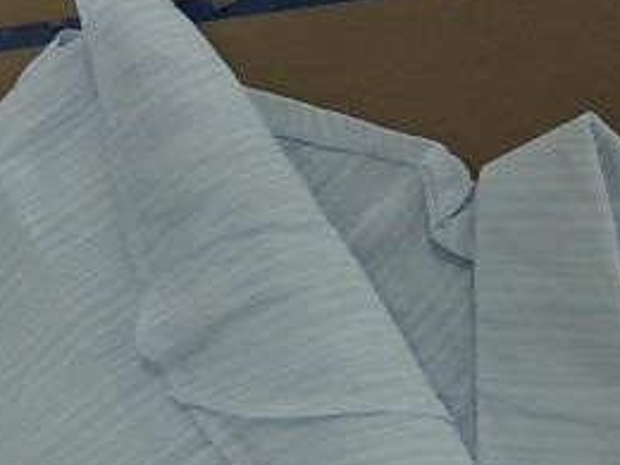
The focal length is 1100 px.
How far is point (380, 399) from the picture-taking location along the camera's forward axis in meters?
0.37

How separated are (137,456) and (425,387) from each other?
0.359ft

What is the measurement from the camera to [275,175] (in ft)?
1.28

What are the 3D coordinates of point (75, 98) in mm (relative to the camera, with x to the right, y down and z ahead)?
(-91, -52, 425)

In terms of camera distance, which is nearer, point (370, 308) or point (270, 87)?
point (370, 308)

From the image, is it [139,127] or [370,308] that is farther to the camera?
[139,127]

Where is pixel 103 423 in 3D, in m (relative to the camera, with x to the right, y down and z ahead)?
(-0.076, 0.070, 0.399)

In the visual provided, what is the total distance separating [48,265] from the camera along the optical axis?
0.42 meters

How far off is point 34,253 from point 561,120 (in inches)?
7.80

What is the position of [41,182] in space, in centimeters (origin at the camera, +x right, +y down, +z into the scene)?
(-10.4, -2.0, 42.3)

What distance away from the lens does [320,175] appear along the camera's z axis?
15.40 inches

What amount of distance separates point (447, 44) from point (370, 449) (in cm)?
13.9

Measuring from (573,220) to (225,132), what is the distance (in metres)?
0.12

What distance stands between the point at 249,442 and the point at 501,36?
0.529 feet

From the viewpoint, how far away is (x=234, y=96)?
399mm

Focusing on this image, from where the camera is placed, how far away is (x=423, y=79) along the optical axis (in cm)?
38.7

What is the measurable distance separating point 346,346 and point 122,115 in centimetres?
12.4

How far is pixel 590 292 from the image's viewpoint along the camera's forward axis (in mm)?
355

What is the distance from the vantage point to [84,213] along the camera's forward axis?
1.367 feet

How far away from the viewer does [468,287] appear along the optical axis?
0.37 meters

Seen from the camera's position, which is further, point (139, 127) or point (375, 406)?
point (139, 127)
